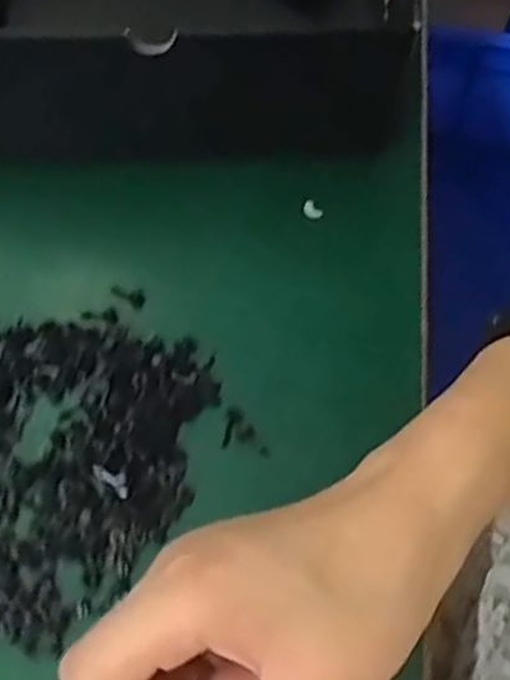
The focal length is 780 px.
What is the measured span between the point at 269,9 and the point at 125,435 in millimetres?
299

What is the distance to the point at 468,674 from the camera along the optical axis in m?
0.377

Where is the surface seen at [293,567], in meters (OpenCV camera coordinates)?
(0.010, 0.061, 0.211)

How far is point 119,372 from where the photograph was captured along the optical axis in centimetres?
35.9

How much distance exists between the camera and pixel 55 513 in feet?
1.080

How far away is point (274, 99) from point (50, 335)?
0.496 ft

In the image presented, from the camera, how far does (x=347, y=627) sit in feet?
0.691

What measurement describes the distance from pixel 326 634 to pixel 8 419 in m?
0.191

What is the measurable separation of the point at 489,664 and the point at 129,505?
0.182 metres

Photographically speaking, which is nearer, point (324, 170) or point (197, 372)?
point (197, 372)

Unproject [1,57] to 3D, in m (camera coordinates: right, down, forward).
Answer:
(-0.110, -0.123, 0.337)

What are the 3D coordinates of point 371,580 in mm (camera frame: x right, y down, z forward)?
(32, 65, 214)

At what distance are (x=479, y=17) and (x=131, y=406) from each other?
4.132 ft

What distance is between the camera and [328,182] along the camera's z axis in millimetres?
403

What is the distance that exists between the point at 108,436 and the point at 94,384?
0.087ft

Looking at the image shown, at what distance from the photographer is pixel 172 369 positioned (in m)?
0.356

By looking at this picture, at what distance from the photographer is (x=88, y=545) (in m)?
0.323

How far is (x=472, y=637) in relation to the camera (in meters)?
0.391

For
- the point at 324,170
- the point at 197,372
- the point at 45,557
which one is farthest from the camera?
the point at 324,170

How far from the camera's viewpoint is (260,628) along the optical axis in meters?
0.212

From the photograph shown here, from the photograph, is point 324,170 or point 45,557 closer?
point 45,557

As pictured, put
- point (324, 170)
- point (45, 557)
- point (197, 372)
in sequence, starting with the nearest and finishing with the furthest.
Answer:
point (45, 557) → point (197, 372) → point (324, 170)

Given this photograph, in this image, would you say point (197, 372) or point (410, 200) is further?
point (410, 200)
